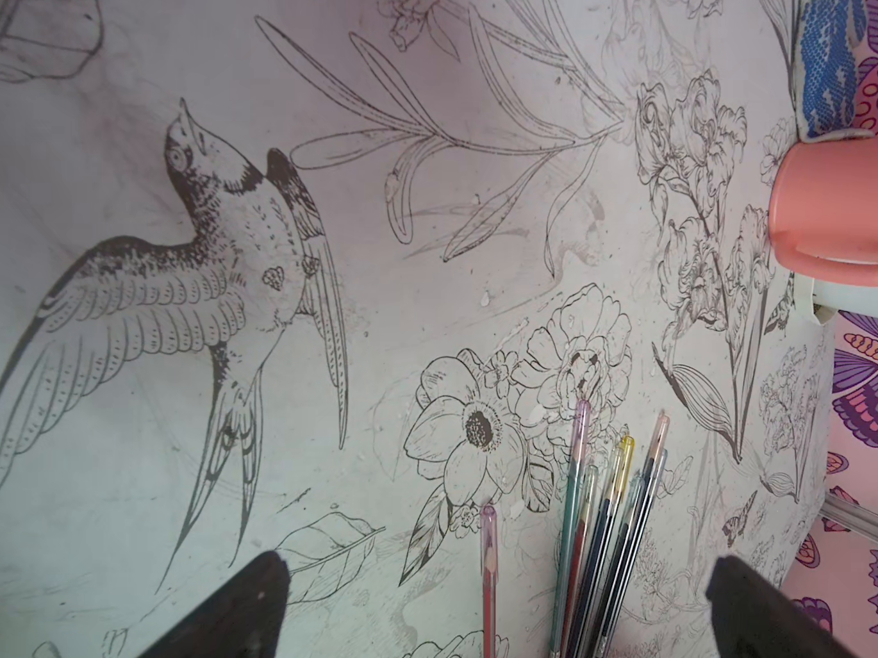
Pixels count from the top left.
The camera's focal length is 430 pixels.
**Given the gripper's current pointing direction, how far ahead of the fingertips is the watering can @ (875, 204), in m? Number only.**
0.276

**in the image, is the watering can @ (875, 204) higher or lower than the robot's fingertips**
higher

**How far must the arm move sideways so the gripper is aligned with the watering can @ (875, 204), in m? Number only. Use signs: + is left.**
-0.288

